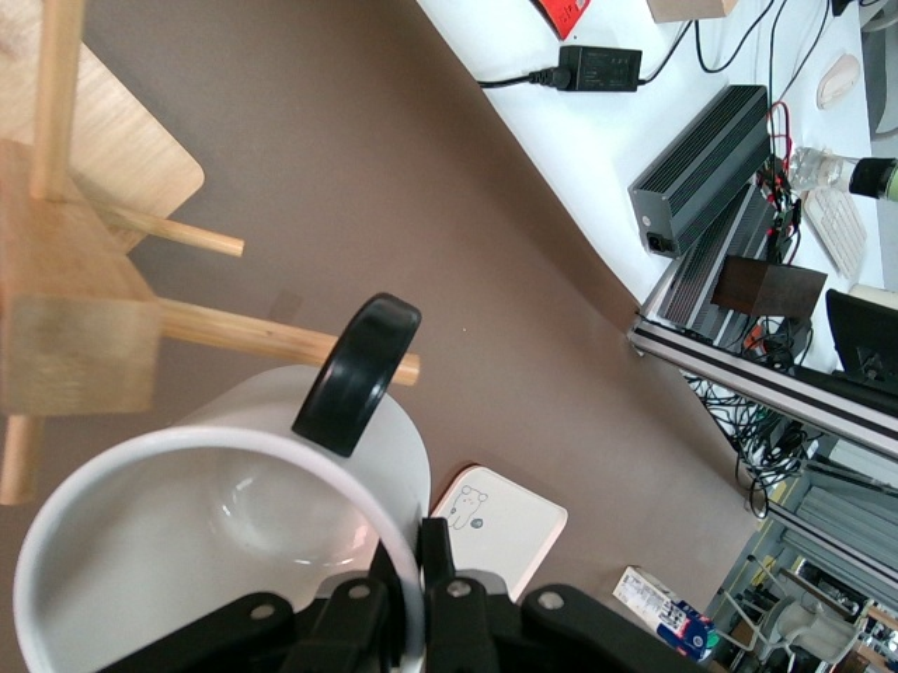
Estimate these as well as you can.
### How far does the rack peg at column 268, row 337 lie from the point of view of this shot? Give it in millimeters. Just the number.
197

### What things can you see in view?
Mug, wooden rack with pegs, white coaster-like item, box, cables, keyboard, power adapter, tables.

### Determine the physical width of the black handle at column 358, row 373. Give it in millimeters. Just the number.
17

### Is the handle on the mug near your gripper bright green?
No, the mug's handle is black.

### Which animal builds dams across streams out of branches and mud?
Beavers build dams out of branches and mud.

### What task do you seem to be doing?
Hanging a mug on a wooden rack.

